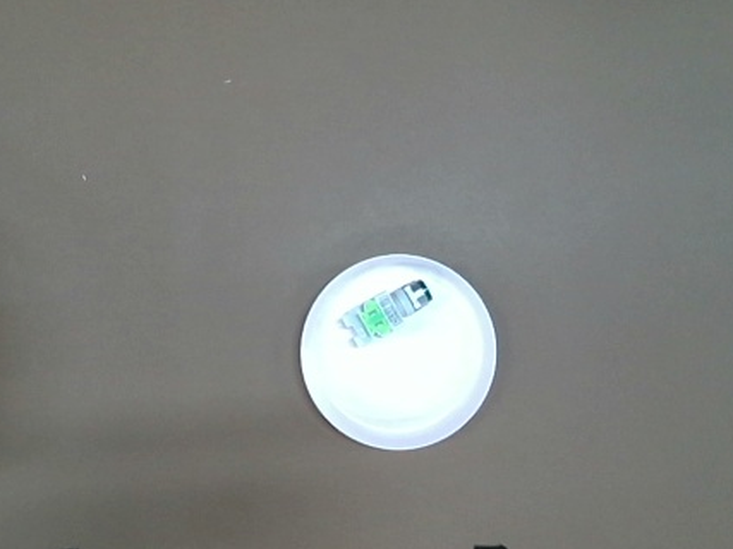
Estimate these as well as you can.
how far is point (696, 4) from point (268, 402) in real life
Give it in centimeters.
Approx. 56.5 cm.
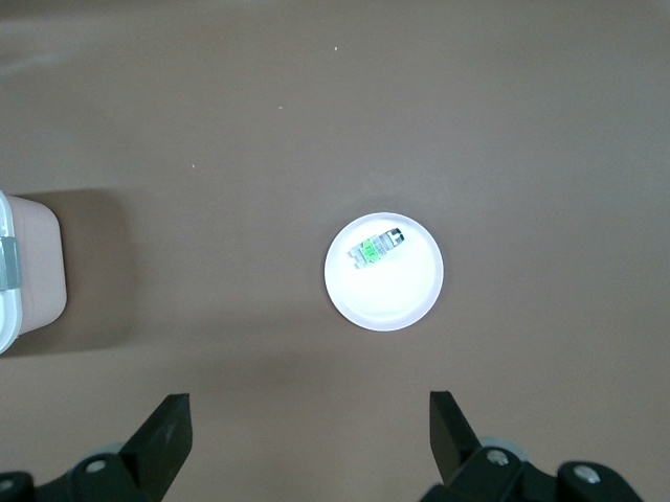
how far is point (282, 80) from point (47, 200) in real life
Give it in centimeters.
Approx. 42.2 cm.
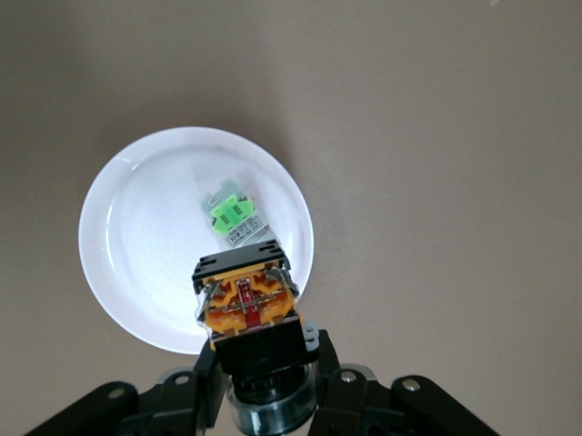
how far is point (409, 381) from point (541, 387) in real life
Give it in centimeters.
Approx. 32.0 cm.
